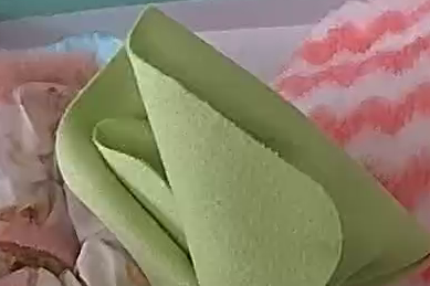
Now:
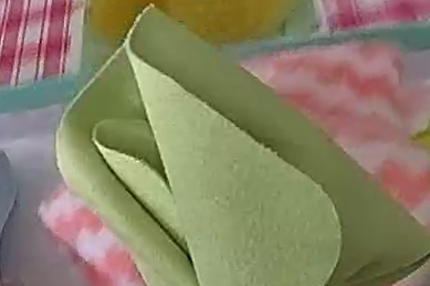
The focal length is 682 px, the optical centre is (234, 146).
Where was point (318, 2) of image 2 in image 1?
out of view
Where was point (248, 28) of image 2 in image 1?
out of view
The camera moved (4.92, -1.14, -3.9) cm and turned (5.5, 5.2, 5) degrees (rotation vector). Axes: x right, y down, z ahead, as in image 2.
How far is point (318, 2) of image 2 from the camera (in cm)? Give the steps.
Same point in image 1: out of view, so can't triangulate
Depth: about 30.3 cm
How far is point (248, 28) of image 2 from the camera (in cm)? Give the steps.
Same point in image 1: out of view, so can't triangulate
Depth: about 30.3 cm
